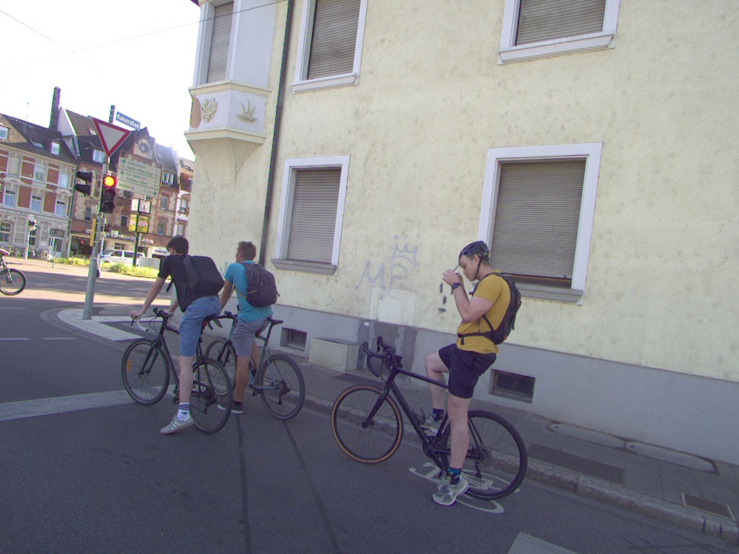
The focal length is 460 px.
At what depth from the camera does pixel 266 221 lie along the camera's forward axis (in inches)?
352

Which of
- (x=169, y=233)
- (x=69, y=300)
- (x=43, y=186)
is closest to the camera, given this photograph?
(x=69, y=300)

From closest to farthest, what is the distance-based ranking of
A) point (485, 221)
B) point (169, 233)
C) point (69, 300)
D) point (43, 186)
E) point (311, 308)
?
1. point (485, 221)
2. point (311, 308)
3. point (69, 300)
4. point (43, 186)
5. point (169, 233)

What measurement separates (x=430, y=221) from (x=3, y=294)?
12.1 m

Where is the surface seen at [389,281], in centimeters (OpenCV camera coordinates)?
(33, 7, 760)

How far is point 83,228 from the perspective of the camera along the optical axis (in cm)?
5550

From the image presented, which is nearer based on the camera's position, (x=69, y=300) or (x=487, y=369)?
(x=487, y=369)

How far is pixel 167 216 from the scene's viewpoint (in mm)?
65164

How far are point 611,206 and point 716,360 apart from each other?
214 centimetres

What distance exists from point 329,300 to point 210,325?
12.8 feet

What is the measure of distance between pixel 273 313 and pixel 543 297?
3.65 metres

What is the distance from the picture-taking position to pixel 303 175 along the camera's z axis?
29.4ft

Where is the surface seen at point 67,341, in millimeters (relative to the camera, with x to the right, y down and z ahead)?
(-5172, 1057, 7707)

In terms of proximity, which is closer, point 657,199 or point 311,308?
point 657,199

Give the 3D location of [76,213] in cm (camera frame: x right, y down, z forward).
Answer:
(-3535, -735, 5478)

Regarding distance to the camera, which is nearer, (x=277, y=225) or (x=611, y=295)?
(x=611, y=295)

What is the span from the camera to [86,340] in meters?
8.04

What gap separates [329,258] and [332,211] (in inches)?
33.5

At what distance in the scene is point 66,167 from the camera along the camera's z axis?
5344cm

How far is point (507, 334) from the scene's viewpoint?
349cm

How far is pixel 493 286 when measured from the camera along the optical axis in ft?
11.3

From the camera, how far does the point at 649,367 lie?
5.67 meters

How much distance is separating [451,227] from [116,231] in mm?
60069
